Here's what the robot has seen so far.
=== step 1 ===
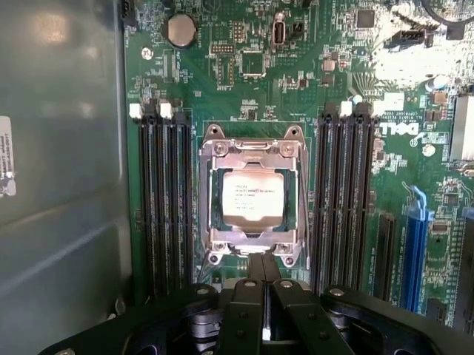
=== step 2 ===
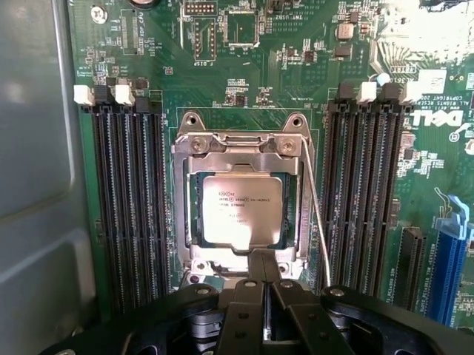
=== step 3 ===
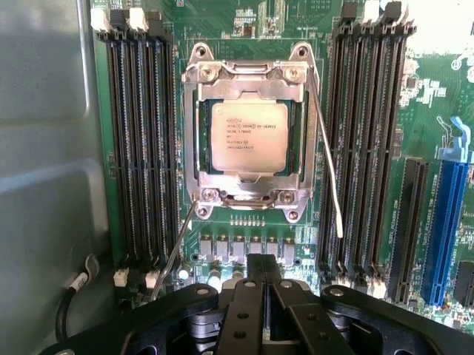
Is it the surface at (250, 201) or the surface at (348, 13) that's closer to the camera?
The surface at (348, 13)
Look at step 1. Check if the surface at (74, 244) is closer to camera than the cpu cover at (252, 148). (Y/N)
Y
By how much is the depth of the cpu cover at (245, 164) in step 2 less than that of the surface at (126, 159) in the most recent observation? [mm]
25 millimetres
